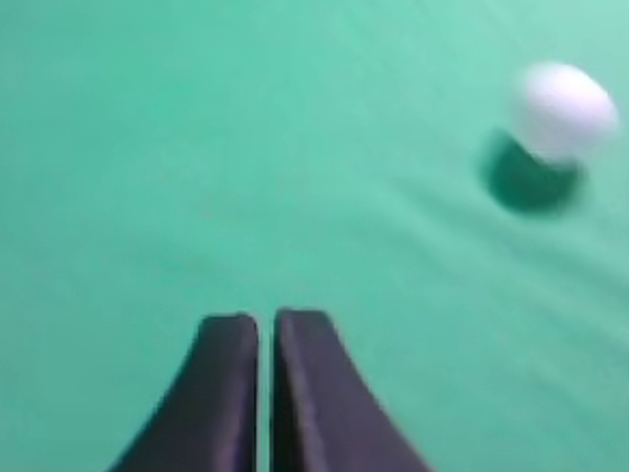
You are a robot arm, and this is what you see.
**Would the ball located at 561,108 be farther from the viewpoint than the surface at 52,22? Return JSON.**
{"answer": false}

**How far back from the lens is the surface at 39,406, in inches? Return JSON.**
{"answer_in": 14.4}

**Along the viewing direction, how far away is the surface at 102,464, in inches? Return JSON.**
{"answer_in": 14.0}

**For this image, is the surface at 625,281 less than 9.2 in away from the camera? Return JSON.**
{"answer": false}

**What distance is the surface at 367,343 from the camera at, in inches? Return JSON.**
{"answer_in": 15.5}

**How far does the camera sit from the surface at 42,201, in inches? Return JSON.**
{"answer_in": 16.4}

